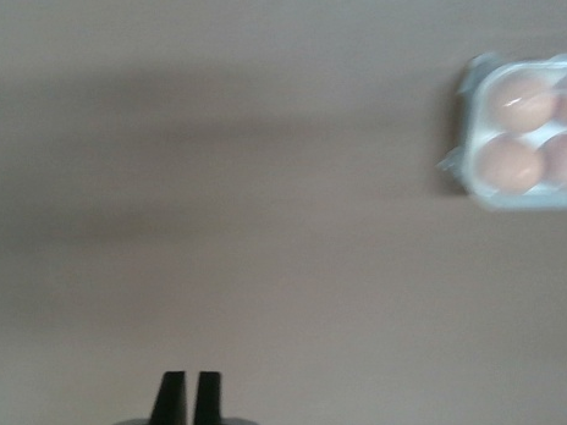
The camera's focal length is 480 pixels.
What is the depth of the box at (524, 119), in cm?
34.7
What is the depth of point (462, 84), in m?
0.36
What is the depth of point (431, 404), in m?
0.50
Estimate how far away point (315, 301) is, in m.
0.45
